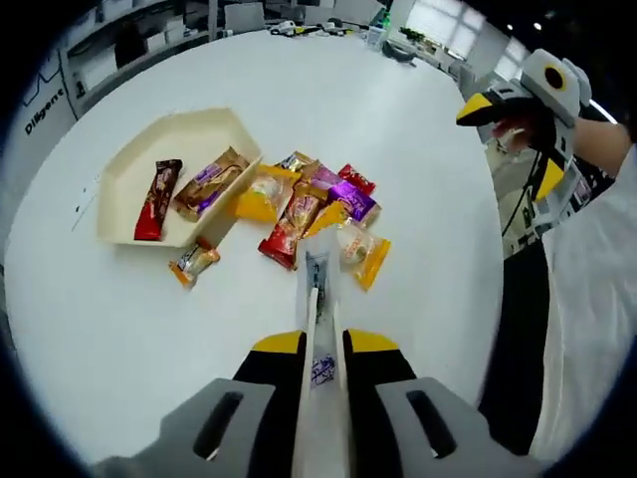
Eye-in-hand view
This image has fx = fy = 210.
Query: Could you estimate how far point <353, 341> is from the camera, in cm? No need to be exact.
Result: ~9 centimeters
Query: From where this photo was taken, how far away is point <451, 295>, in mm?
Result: ~193 millimeters
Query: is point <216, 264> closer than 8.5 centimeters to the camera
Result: nope
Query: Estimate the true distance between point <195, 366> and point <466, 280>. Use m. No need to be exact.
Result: ~0.29 meters
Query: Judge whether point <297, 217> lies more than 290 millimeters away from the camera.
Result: nope
